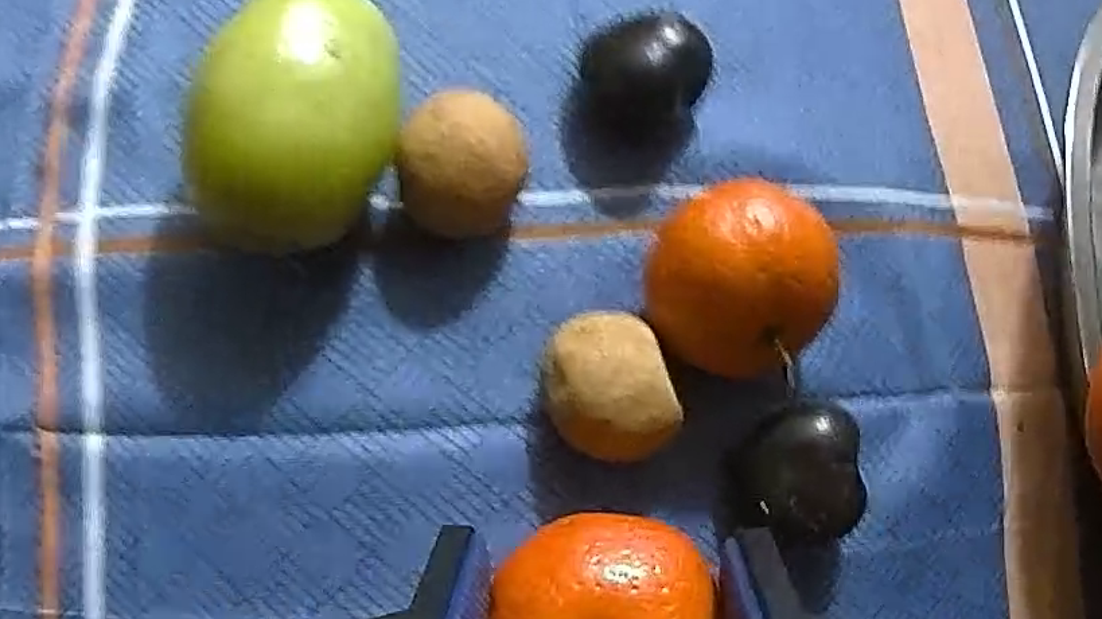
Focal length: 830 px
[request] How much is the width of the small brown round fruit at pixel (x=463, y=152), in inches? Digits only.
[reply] 0.9
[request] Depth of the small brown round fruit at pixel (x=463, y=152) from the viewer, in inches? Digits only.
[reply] 5.4
